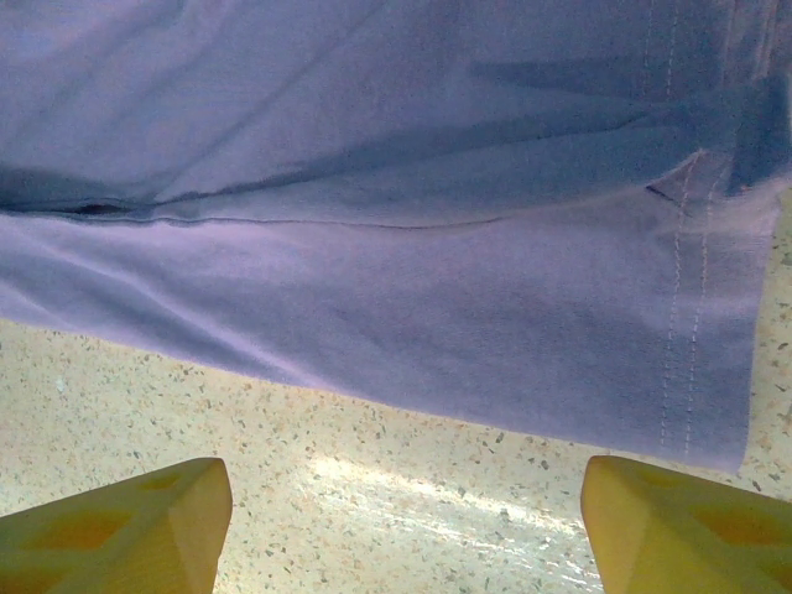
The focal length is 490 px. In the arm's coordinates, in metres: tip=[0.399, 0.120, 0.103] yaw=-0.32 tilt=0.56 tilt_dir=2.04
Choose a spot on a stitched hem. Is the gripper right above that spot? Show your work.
Stitched hem: pixel (694, 371)
Going straight down, the gripper lands at: (505, 379)
Gap right in the picture ≈ 0.060 m
Gap up in the picture ≈ 0.007 m
Picture right, in the arm's axes = (cos(yaw), sin(yaw)) = (cos(-0.32), sin(-0.32)) = (0.949, -0.315)
Picture up, in the arm's axes = (-sin(yaw), cos(yaw)) = (0.315, 0.949)
Move = gap right * picture right + gap up * picture up = 0.060 * (0.949, -0.315) + 0.007 * (0.315, 0.949) = (0.059, -0.012) m
Goal = tip + move = (0.399, 0.120) + (0.059, -0.012) = (0.458, 0.108) m
Distance to move = sqrt(0.059^2 + (-0.012)^2) = 0.060 m
Lined up (within 0.02 m)? 0.060 >= 0.02, so no
